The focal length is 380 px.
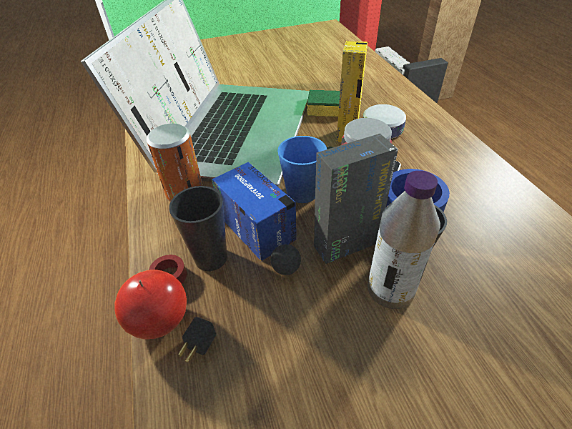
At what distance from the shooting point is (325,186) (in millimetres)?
461

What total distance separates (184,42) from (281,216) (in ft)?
1.659

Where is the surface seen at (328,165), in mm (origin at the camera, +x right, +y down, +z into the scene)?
(49, -56, 436)

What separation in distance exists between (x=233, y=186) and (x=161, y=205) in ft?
0.551

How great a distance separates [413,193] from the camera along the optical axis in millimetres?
381

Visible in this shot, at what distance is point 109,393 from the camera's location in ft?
3.365

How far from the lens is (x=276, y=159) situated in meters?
0.712

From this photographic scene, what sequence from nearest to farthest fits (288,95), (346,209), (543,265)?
(346,209), (543,265), (288,95)

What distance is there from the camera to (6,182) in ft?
5.498

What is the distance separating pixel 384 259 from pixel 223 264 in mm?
235

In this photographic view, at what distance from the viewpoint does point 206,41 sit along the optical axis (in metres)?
1.160

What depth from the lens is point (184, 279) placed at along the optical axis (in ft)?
1.776

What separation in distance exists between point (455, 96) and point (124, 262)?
1.834 metres

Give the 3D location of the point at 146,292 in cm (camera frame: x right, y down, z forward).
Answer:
(-16.0, 9.0, 43.9)

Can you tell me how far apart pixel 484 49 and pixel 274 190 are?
2548 mm

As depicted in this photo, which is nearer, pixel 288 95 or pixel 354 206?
pixel 354 206

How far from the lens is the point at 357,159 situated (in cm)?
44.2

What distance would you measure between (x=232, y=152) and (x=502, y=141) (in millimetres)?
1525

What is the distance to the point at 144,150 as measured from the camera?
2.204ft

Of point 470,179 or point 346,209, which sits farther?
point 470,179

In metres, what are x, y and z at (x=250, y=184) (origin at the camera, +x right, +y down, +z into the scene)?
(-0.052, -0.044, 0.559)

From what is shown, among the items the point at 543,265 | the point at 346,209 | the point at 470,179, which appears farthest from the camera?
the point at 470,179

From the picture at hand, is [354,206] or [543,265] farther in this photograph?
[543,265]
